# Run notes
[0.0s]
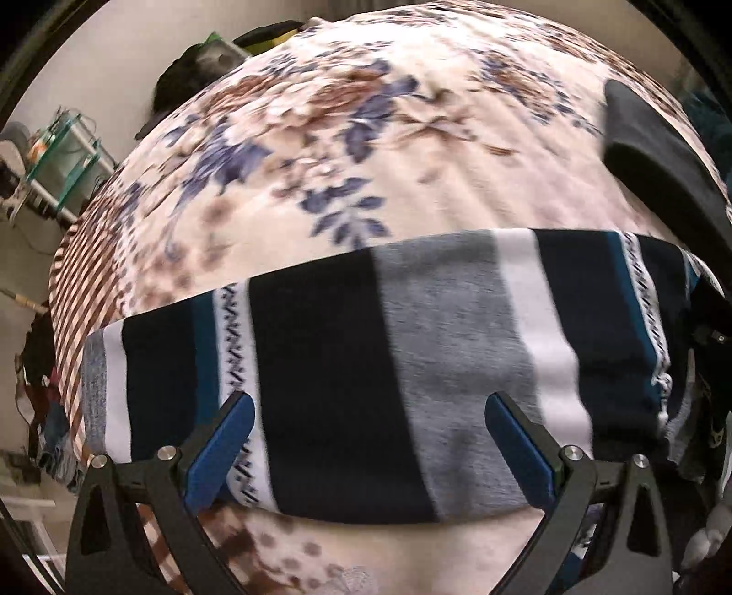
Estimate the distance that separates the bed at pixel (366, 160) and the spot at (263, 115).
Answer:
Close to 154 millimeters.
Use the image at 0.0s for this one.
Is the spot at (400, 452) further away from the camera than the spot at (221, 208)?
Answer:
no
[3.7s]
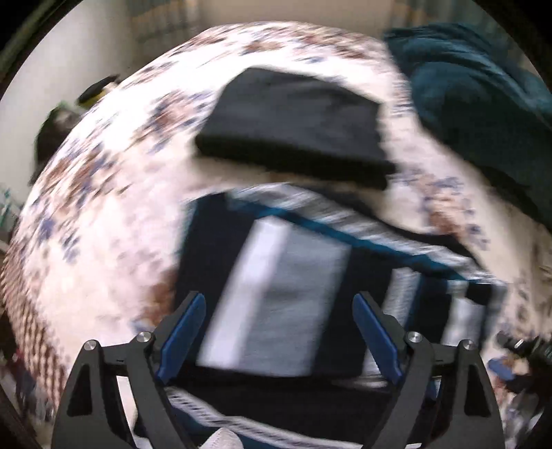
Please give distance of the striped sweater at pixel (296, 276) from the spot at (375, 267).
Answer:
88 millimeters
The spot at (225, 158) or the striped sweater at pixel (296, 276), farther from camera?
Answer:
It would be the spot at (225, 158).
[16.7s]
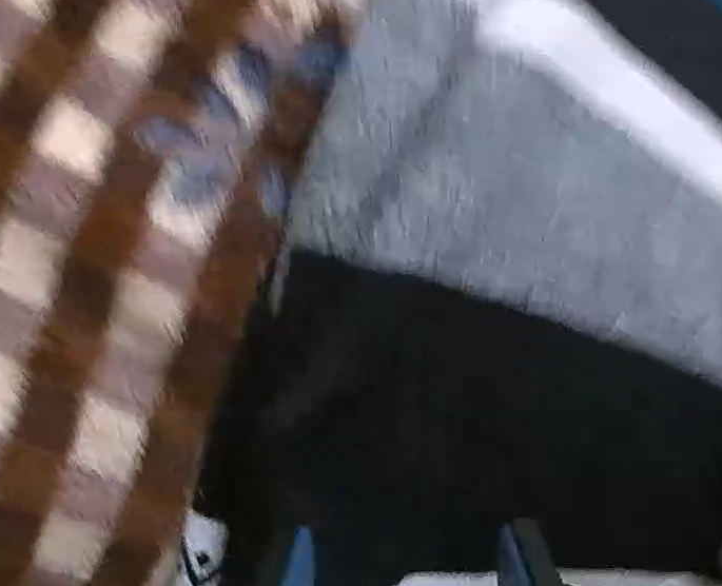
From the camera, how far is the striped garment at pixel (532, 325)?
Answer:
Close to 176 millimeters.
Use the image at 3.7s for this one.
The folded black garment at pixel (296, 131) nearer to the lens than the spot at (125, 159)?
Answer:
yes
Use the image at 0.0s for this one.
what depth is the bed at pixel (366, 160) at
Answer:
Approximately 181 millimeters.
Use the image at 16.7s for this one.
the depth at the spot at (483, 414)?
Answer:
It's roughly 168 millimeters from the lens.
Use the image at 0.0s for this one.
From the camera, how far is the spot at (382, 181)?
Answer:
Somewhere near 172 millimeters.
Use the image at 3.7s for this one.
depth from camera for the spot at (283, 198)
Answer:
It's about 236 millimeters away.
